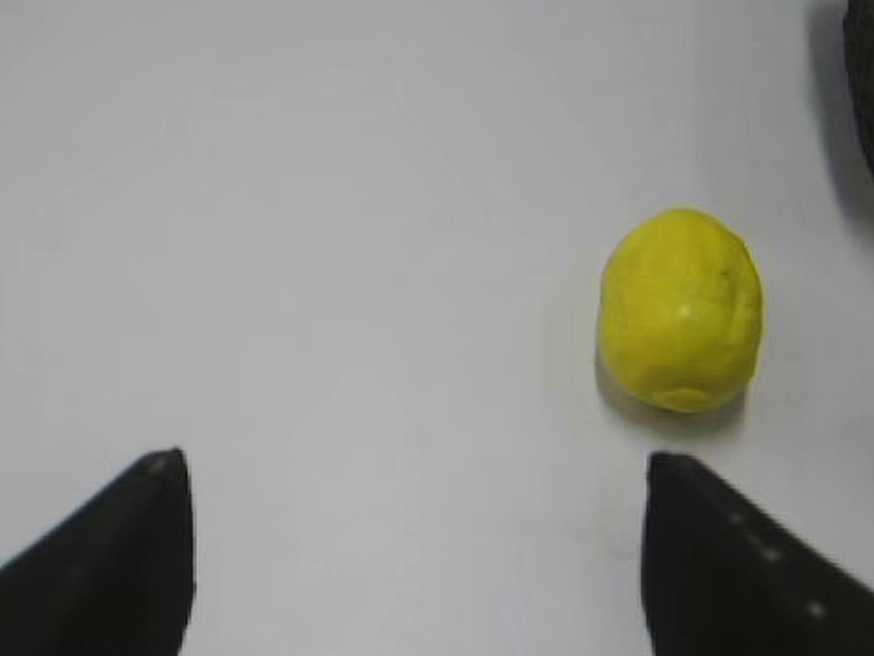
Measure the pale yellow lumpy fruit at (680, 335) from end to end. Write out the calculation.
True size ≈ 8.5 cm
Edge pixels: (675, 412), (690, 209)
Size in the image = √((690 - 675)² + (412 - 209)²) = 204 px
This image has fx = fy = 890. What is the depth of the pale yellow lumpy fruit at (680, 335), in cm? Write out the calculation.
Distance = focal length · true size / size in the image = 890 · 8.5 / 204 = 37.1 cm
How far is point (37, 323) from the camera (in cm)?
43.6
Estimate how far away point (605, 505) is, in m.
0.361
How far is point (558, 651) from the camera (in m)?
0.328
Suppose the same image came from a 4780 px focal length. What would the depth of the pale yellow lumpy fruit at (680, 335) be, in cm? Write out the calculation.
Distance = focal length · true size / size in the image = 4780 · 8.5 / 204 = 199.2 cm
